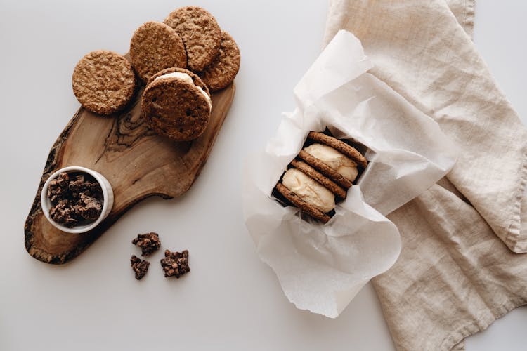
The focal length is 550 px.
The estimated depth of the cookie with chocolate chunk near (177, 105) from the camera is 55 centimeters.
The estimated distance from the live edge wooden board near (121, 168) to the cookie with chocolate chunk near (177, 105) is 10 centimeters.
The camera sees the white ceramic ramekin at a depth of 56 centimeters.
A string stretched from point (79, 116) to the white ceramic ramekin near (105, 199) would measure 10 centimeters.
